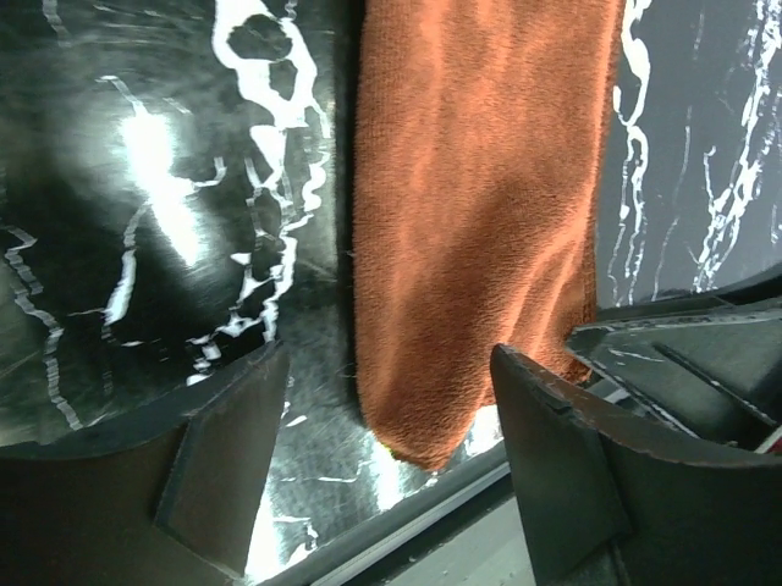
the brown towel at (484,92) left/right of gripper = right
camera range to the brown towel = 0.160 meters
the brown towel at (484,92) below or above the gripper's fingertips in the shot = above
